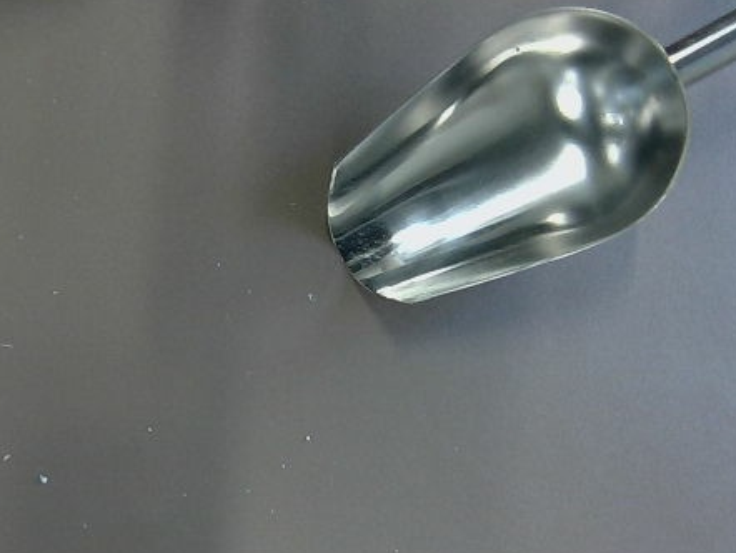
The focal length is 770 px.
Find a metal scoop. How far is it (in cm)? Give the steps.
Location: (507, 147)
Endpoints: (534, 17), (608, 237)
Size in pixels = √((608 − 534)² + (237 − 17)²) = 232 px
Actual size ≈ 9.4 cm
Depth = focal length × actual size / size in pixels = 770 × 9.4 / 232 = 31.2 cm
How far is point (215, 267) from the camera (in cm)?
34.6
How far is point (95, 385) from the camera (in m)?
0.343
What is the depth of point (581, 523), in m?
0.333
